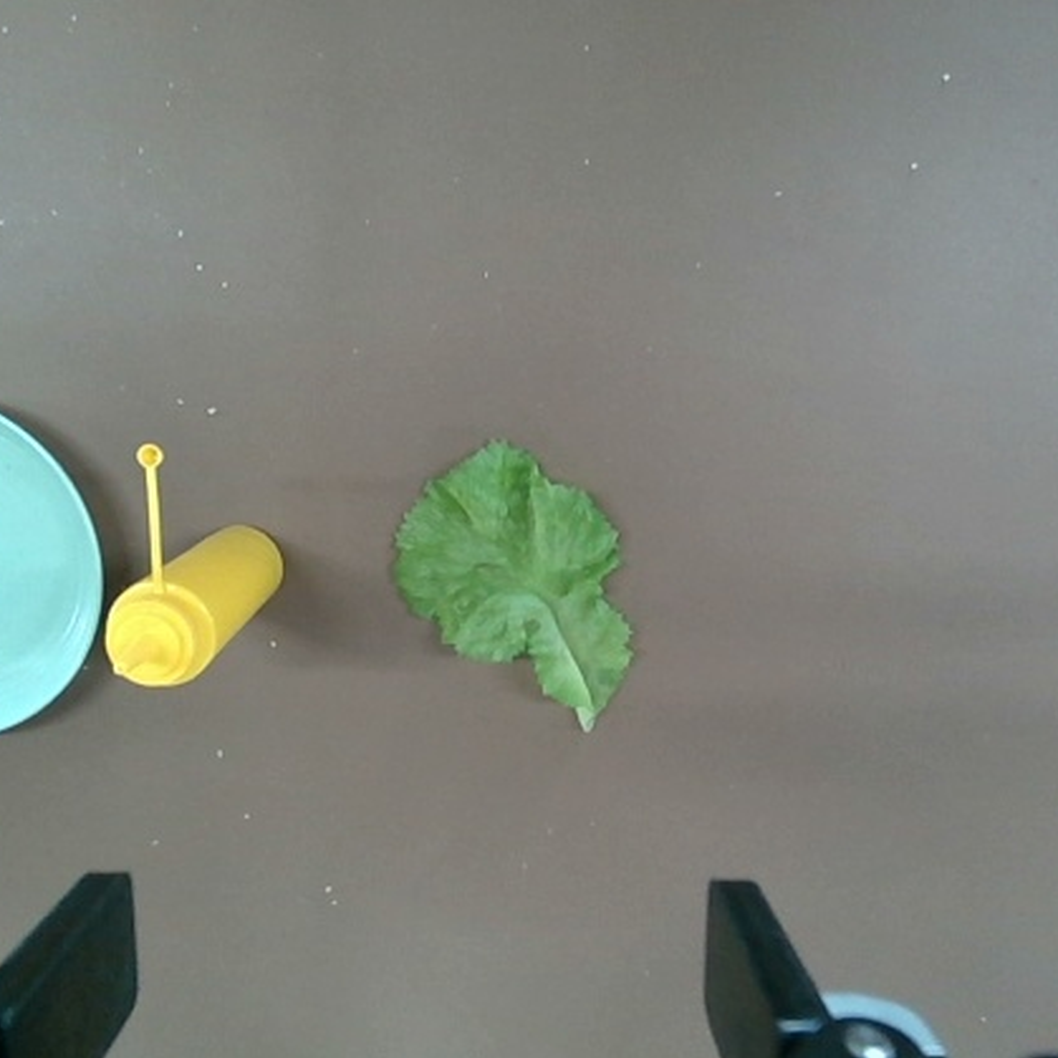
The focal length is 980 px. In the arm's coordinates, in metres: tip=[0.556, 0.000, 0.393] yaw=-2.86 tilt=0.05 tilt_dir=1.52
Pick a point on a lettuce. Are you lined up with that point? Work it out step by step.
Lettuce: pixel (506, 554)
Spot straight below the gripper: (478, 541)
Error right in the image ≈ 0.015 m
Error up in the image ≈ -0.008 m
Image right, in the arm's axes = (cos(yaw), sin(yaw)) = (cos(-2.86), sin(-2.86)) = (-0.961, -0.278)
Image up, in the arm's axes = (-sin(yaw), cos(yaw)) = (0.278, -0.961)
Move = error right * image right + error up * image up = 0.015 * (-0.961, -0.278) + (-0.008) * (0.278, -0.961) = (-0.017, 0.004) m
New position = tip + move = (0.556, 0.000) + (-0.017, 0.004) = (0.539, 0.004) m
Distance to move = sqrt((-0.017)^2 + 0.004^2) = 0.017 m
Lined up (within 0.02 m)? 0.017 < 0.02, so yes
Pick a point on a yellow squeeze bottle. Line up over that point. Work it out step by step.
Yellow squeeze bottle: pixel (175, 617)
Spot straight below the gripper: (478, 541)
Error right in the image ≈ -0.124 m
Error up in the image ≈ -0.009 m
Image right, in the arm's axes = (cos(yaw), sin(yaw)) = (cos(-2.86), sin(-2.86)) = (-0.961, -0.278)
Image up, in the arm's axes = (-sin(yaw), cos(yaw)) = (0.278, -0.961)
Move = error right * image right + error up * image up = -0.124 * (-0.961, -0.278) + (-0.009) * (0.278, -0.961) = (0.117, 0.043) m
New position = tip + move = (0.556, 0.000) + (0.117, 0.043) = (0.673, 0.043) m
Distance to move = sqrt(0.117^2 + 0.043^2) = 0.125 m
Already lined up (within 0.02 m)? 0.125 >= 0.02, so no
